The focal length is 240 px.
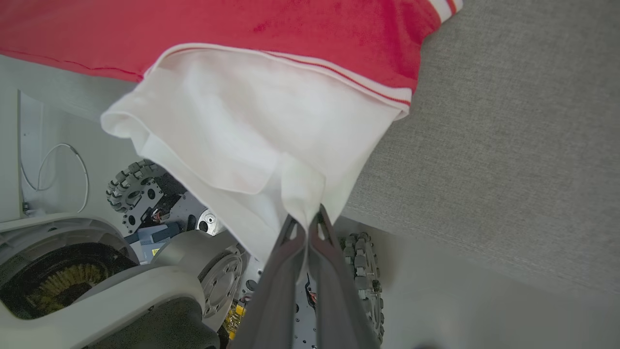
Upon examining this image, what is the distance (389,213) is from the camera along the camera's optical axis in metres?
0.171

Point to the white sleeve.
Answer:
[242, 135]

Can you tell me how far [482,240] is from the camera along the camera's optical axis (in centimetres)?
15.4

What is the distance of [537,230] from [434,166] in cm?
7.4

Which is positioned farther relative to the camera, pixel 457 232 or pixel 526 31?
pixel 457 232

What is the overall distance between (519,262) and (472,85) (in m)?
0.118

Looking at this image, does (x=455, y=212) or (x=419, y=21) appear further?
(x=455, y=212)

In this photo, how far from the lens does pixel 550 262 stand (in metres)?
0.144

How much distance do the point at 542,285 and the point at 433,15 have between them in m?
0.183

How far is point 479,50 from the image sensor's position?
0.424 ft

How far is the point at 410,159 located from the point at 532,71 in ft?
0.259

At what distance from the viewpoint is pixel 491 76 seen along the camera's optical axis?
0.427ft

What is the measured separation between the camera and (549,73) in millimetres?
122

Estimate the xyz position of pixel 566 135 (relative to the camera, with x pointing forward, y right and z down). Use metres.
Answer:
(0.126, 0.143, -0.021)

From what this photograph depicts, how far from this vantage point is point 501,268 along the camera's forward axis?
0.154 meters

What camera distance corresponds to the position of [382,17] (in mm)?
135

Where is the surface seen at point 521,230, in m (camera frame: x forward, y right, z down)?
(0.145, 0.134, 0.036)
